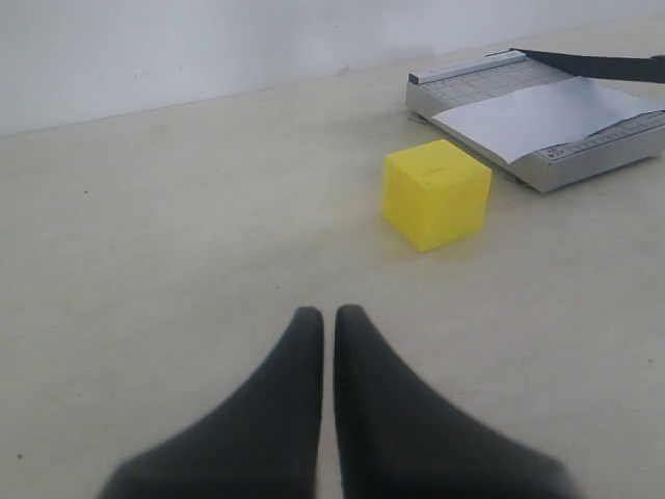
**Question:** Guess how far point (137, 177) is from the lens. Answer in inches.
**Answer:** 19.6 in

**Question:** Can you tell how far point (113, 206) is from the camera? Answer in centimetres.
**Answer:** 45.8 cm

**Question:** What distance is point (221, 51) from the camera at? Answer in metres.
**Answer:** 0.626 m

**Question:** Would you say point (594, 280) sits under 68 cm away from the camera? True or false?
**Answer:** true

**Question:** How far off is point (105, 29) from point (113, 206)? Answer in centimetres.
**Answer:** 22.9 cm

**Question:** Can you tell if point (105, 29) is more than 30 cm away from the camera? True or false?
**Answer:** true

